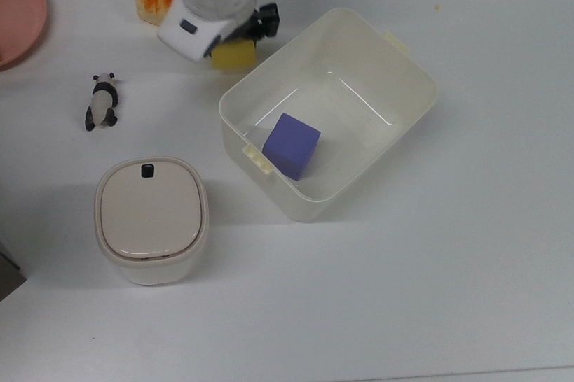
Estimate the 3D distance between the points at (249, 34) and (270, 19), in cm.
3.8
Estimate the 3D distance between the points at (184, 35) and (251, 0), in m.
0.086
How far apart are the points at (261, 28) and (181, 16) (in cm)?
18.7
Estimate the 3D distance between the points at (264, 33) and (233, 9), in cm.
19.1
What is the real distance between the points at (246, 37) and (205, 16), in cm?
15.7
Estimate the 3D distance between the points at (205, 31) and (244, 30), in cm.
8.8
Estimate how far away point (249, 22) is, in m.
0.787
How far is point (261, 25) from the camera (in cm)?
87.8
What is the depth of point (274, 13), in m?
0.828
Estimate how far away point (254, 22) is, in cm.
82.2
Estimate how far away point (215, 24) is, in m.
0.712
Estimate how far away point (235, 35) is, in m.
0.785
